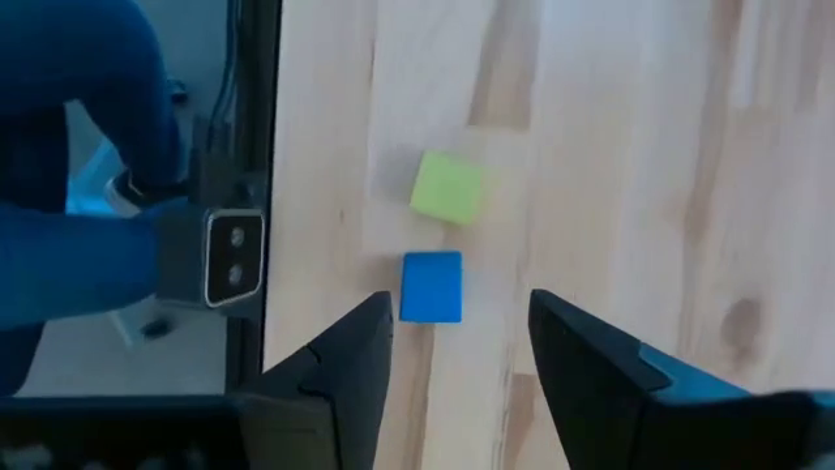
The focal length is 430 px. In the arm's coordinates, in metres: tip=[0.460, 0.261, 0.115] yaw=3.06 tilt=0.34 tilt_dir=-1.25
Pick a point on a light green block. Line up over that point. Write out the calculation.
Light green block: pixel (448, 189)
Spot straight below the gripper: (477, 260)
Error right in the picture ≈ -0.014 m
Error up in the picture ≈ 0.037 m
Picture right, in the arm's axes = (cos(yaw), sin(yaw)) = (cos(3.06), sin(3.06)) = (-0.997, 0.082)
Picture up, in the arm's axes = (-sin(yaw), cos(yaw)) = (-0.082, -0.997)
Move = error right × picture right + error up × picture up = -0.014 × (-0.997, 0.082) + 0.037 × (-0.082, -0.997) = (0.011, -0.038) m
Target = tip + move = (0.460, 0.261) + (0.011, -0.038) = (0.471, 0.223) m
Length of the move = √(0.011² + (-0.038)²) = 0.040 m
Lined up before the move (within 0.02 m)? 0.040 ≥ 0.02, so no
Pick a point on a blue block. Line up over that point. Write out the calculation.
Blue block: pixel (433, 268)
Spot straight below the gripper: (477, 260)
Error right in the picture ≈ -0.021 m
Error up in the picture ≈ -0.003 m
Picture right, in the arm's axes = (cos(yaw), sin(yaw)) = (cos(3.06), sin(3.06)) = (-0.997, 0.082)
Picture up, in the arm's axes = (-sin(yaw), cos(yaw)) = (-0.082, -0.997)
Move = error right × picture right + error up × picture up = -0.021 × (-0.997, 0.082) + (-0.003) × (-0.082, -0.997) = (0.021, 0.001) m
Target = tip + move = (0.460, 0.261) + (0.021, 0.001) = (0.481, 0.262) m
Length of the move = √(0.021² + 0.001²) = 0.021 m
Lined up before the move (within 0.02 m)? 0.021 ≥ 0.02, so no
